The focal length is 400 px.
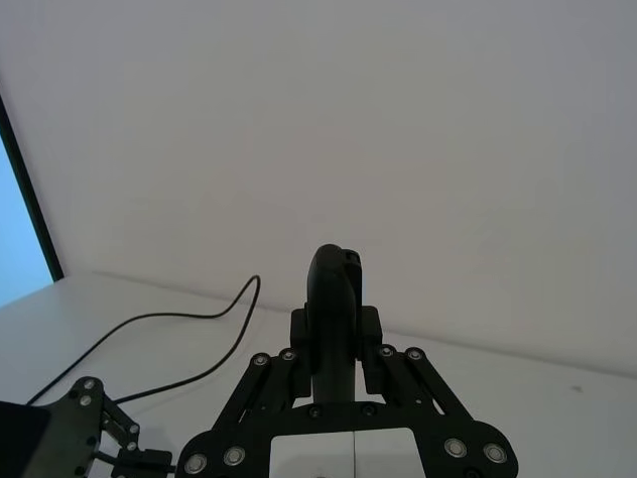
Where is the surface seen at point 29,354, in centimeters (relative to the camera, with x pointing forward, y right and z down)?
(54.3, -40.1, 16.0)

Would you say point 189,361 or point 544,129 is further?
point 189,361

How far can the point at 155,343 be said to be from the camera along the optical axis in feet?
1.757

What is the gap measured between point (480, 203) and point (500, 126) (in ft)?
0.269

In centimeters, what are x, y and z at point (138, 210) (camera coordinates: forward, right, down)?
(68.8, -31.4, -5.0)

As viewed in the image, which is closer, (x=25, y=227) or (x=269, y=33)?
(x=269, y=33)

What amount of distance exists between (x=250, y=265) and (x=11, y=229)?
71.4cm

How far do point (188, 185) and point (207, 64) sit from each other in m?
0.182

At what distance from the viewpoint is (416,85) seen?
42.4 centimetres

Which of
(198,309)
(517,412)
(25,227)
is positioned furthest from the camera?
(25,227)

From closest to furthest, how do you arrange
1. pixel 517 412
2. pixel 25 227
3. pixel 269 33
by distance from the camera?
pixel 517 412, pixel 269 33, pixel 25 227

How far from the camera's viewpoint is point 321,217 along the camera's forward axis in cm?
52.1

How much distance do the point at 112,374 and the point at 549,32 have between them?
0.602 metres

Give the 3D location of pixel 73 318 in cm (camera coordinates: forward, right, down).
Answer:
(61.1, -38.3, 12.4)

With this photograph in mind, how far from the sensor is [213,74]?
524 millimetres

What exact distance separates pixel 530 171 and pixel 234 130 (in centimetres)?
36.2

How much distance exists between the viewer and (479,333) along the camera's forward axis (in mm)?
494

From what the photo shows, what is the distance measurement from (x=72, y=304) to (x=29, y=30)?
0.450 m

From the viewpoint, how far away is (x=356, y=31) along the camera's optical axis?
1.409 ft

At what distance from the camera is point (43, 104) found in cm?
69.0

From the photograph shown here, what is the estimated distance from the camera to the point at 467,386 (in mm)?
408

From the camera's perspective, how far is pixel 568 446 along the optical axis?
33.7 cm
